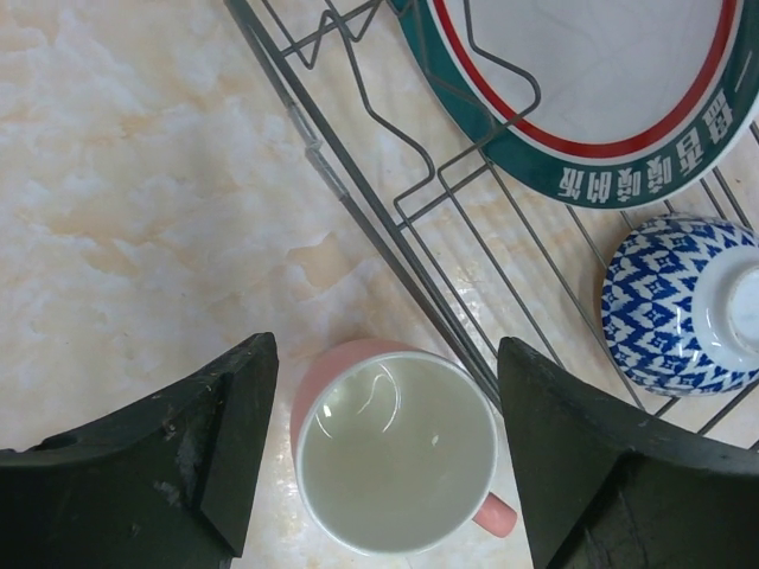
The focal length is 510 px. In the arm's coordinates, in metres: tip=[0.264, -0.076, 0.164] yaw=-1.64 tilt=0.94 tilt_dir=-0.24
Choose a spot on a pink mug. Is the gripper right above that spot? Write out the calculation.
Pink mug: pixel (394, 429)
Where the gripper would land: (323, 330)
Error right in the image ≈ 0.041 m
Error up in the image ≈ -0.057 m
Image right, in the arm's axes = (cos(yaw), sin(yaw)) = (cos(-1.64), sin(-1.64)) = (-0.069, -0.998)
Image up, in the arm's axes = (-sin(yaw), cos(yaw)) = (0.998, -0.069)
Move = error right × image right + error up × image up = 0.041 × (-0.069, -0.998) + (-0.057) × (0.998, -0.069) = (-0.060, -0.037) m
New position = tip + move = (0.264, -0.076) + (-0.060, -0.037) = (0.204, -0.113) m
Length of the move = √((-0.060)² + (-0.037)²) = 0.070 m
Lined up (within 0.02 m)? 0.070 ≥ 0.02, so no
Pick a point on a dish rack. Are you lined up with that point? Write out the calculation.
Dish rack: pixel (401, 237)
Where the gripper would land: (323, 330)
Error right in the image ≈ 0.045 m
Error up in the image ≈ 0.054 m
Image right, in the arm's axes = (cos(yaw), sin(yaw)) = (cos(-1.64), sin(-1.64)) = (-0.069, -0.998)
Image up, in the arm's axes = (-sin(yaw), cos(yaw)) = (0.998, -0.069)
Move = error right × image right + error up × image up = 0.045 × (-0.069, -0.998) + 0.054 × (0.998, -0.069) = (0.051, -0.049) m
New position = tip + move = (0.264, -0.076) + (0.051, -0.049) = (0.315, -0.125) m
Length of the move = √(0.051² + (-0.049)²) = 0.071 m
Lined up (within 0.02 m)? 0.071 ≥ 0.02, so no
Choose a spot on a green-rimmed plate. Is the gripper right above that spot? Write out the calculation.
Green-rimmed plate: pixel (652, 70)
Where the gripper would land: (323, 330)
Error right in the image ≈ 0.124 m
Error up in the image ≈ 0.113 m
Image right, in the arm's axes = (cos(yaw), sin(yaw)) = (cos(-1.64), sin(-1.64)) = (-0.069, -0.998)
Image up, in the arm's axes = (-sin(yaw), cos(yaw)) = (0.998, -0.069)
Move = error right × image right + error up × image up = 0.124 × (-0.069, -0.998) + 0.113 × (0.998, -0.069) = (0.104, -0.132) m
New position = tip + move = (0.264, -0.076) + (0.104, -0.132) = (0.368, -0.208) m
Length of the move = √(0.104² + (-0.132)²) = 0.168 m
Lined up (within 0.02 m)? 0.168 ≥ 0.02, so no
